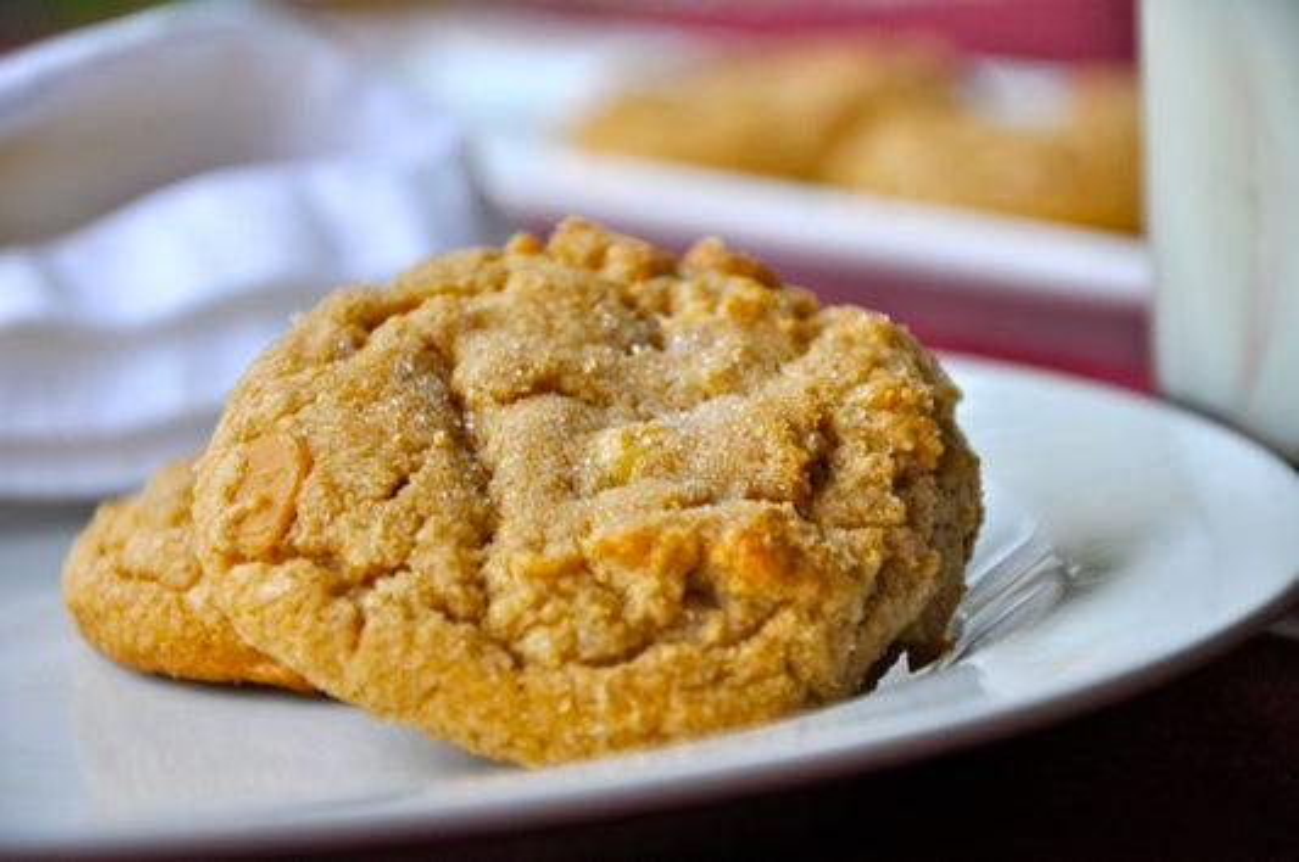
How far does the camera sit from the cookie near column 591, row 497? I need it in inches. Answer in a sentence.
Its depth is about 9.3 in.
How far does the camera sit from the blurred cookie in background near column 771, row 103? I need it in inches. Answer in a sentence.
Its depth is about 23.7 in.
How far does the camera sit from point column 478, row 607? I need it in inches. Answer in a sentence.
Its depth is about 9.1 in.
How far does the camera sit from point column 137, row 741? I need it in inches. Answer in a sentence.
Its depth is about 9.6 in.
